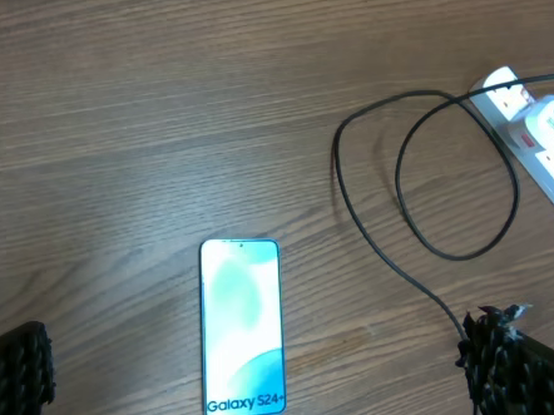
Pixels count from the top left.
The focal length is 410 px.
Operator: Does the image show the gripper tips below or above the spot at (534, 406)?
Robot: above
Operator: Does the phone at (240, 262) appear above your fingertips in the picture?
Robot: yes
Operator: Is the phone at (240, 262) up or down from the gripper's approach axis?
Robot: down
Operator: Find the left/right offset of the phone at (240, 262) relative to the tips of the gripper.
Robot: 0.7 cm to the left
